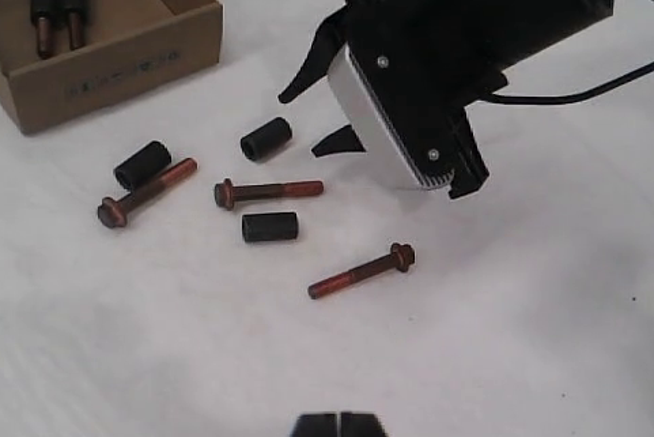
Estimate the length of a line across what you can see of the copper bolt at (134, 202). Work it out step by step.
Real size: about 6.6 cm
Edge pixels: (99, 219), (189, 176)
Size in pixels = sqrt((189 - 99)^2 + (219 - 176)^2) = 100 px
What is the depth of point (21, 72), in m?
0.392
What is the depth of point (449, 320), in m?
0.424
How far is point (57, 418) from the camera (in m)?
0.351
